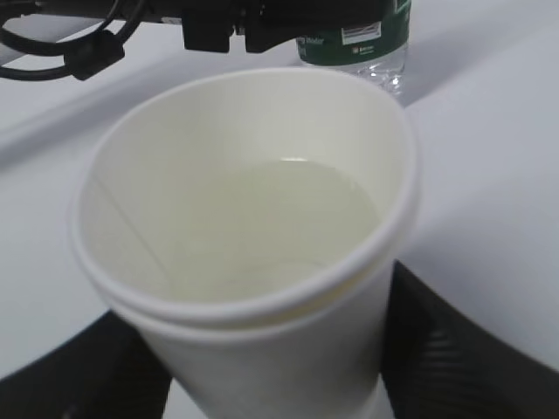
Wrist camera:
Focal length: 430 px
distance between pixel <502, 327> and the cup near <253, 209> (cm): 10.6
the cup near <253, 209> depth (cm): 13.3
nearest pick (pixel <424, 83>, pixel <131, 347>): pixel <131, 347>
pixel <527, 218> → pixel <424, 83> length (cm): 12.9
